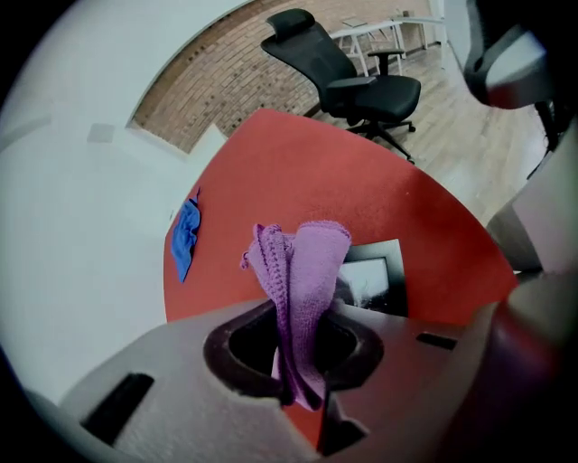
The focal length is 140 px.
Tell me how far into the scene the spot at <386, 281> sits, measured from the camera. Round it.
Around 10 centimeters.
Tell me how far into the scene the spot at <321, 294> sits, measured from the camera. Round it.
Around 8 centimeters.
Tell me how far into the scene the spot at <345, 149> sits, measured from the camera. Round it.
Around 17 centimeters.
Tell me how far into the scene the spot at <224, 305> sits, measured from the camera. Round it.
Around 22 centimeters.
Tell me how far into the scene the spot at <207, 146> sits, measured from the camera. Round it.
Around 66 centimeters.
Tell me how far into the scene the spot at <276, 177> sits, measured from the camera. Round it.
Around 23 centimeters.
